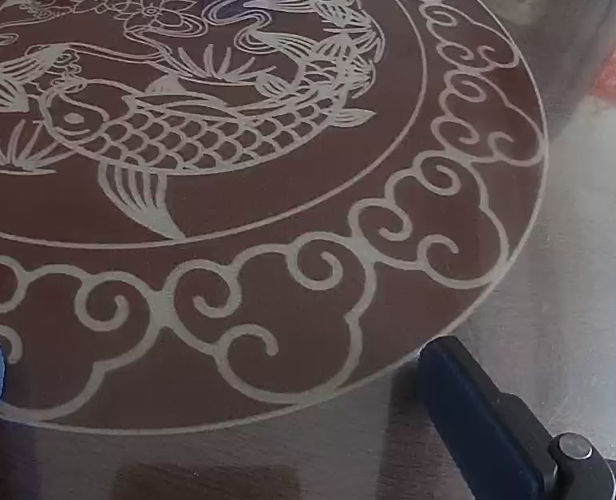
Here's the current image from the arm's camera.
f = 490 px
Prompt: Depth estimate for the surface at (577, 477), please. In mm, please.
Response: The depth is 67 mm.

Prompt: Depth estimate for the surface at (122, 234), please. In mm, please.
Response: The depth is 127 mm.

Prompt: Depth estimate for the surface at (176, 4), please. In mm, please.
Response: The depth is 185 mm.

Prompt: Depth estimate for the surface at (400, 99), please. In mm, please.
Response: The depth is 173 mm.

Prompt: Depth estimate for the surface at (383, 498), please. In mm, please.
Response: The depth is 105 mm.

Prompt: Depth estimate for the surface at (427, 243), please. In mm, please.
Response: The depth is 143 mm.

